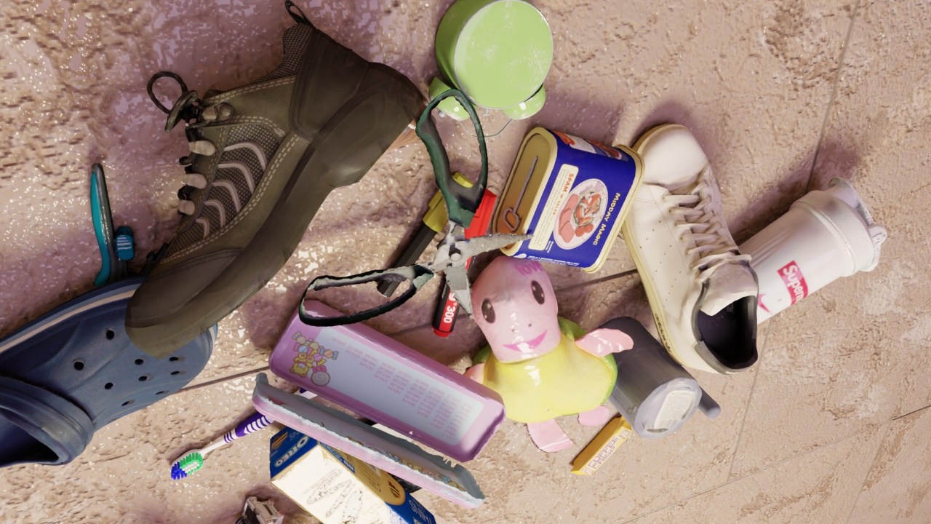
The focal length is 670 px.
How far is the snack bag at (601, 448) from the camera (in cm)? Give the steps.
Edges: (626, 420), (574, 473)
Real size parallel to the image plane ≈ 9.0 cm
Size in the image = √((626 - 574)² + (473 - 420)²) = 74 px
Distance from the camera = focal length × real size / size in the image = 670 × 9.0 / 74 = 81.5 cm
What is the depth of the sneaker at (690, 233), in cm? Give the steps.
Edges: (645, 132), (731, 374)
Real size parallel to the image plane ≈ 23.1 cm
Size in the image = √((731 - 645)² + (374 - 132)²) = 257 px
Distance from the camera = focal length × real size / size in the image = 670 × 23.1 / 257 = 60.2 cm
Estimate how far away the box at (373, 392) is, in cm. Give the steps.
Edges: (272, 350), (483, 447)
Real size parallel to the image plane ≈ 19.5 cm
Size in the image = √((483 - 272)² + (447 - 350)²) = 232 px
Distance from the camera = focal length × real size / size in the image = 670 × 19.5 / 232 = 56.3 cm
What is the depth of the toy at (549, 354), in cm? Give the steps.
Edges: (472, 301), (610, 413)
Real size parallel to the image plane ≈ 17.2 cm
Size in the image = √((610 - 472)² + (413 - 301)²) = 178 px
Distance from the camera = focal length × real size / size in the image = 670 × 17.2 / 178 = 64.7 cm
